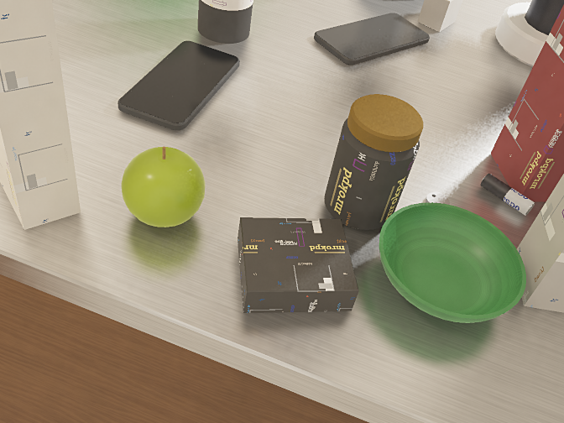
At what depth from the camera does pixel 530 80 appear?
0.532m

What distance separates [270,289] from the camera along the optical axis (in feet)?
1.332

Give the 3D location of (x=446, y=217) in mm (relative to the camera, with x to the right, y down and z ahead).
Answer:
(137, 5, 488)

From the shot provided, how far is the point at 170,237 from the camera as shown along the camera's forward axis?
0.461 m

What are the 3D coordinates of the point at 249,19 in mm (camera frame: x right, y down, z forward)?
(-36, -216, 675)

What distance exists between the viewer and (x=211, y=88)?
59.4 cm

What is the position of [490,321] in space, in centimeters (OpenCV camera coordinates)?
(15.9, 8.3, 44.6)

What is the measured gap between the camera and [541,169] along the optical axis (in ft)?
1.712

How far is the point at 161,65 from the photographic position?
61.0cm

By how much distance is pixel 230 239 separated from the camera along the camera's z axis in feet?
1.535

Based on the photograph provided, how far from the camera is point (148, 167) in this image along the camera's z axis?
1.417 ft

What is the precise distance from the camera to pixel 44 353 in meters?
1.221
